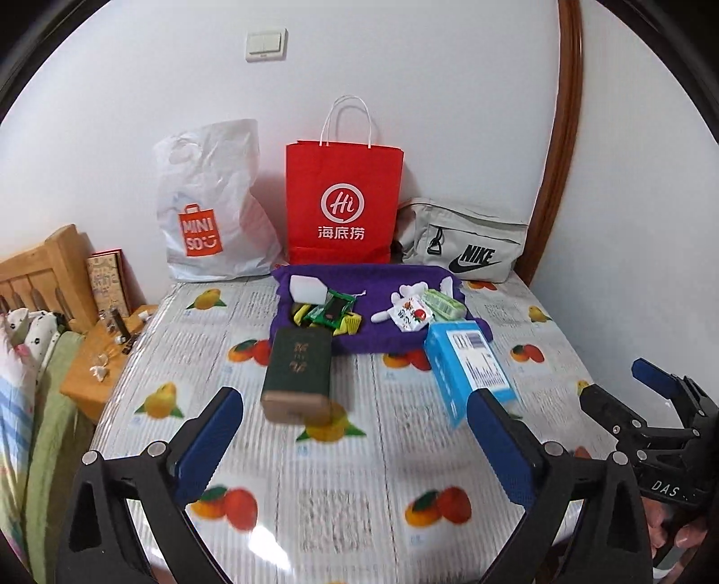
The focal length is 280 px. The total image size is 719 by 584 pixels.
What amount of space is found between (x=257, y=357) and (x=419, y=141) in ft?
1.929

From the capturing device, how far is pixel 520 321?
53.9 centimetres

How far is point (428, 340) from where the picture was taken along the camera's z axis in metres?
0.423

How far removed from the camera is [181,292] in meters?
0.505

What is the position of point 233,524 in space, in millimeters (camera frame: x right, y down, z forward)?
(-132, 231, 212)

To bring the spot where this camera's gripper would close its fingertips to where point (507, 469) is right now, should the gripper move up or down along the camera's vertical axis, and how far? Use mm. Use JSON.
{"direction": "down", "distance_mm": 18}

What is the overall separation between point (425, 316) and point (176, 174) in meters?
0.506

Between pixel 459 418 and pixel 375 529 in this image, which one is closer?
pixel 375 529

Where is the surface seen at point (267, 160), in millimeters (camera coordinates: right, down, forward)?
(-202, -350, 546)

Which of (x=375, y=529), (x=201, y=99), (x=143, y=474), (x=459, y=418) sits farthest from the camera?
(x=201, y=99)

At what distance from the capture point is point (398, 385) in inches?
15.50

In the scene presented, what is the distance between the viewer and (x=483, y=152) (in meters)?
0.580

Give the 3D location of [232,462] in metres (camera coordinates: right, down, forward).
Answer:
(-0.147, 0.179, 0.271)

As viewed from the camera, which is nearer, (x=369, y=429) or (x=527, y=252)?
(x=369, y=429)

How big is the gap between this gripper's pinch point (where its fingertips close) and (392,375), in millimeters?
287

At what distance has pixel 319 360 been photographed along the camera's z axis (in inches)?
13.24

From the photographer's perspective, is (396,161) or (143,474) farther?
(396,161)

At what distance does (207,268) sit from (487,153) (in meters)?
0.733

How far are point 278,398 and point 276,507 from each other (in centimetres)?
12.9

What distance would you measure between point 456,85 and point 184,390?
2.737 ft

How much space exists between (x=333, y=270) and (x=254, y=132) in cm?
31.9

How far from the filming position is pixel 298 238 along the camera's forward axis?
1.866ft

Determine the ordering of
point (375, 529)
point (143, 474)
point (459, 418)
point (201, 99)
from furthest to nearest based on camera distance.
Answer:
point (201, 99) → point (459, 418) → point (375, 529) → point (143, 474)

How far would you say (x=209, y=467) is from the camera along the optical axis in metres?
0.076

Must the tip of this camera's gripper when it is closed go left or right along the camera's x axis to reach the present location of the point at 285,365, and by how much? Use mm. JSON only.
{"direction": "left", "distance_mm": 85}

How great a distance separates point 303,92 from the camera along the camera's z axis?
0.457 metres

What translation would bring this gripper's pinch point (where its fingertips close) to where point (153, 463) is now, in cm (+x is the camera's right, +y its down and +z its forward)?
(-6.0, 1.0, -7.4)
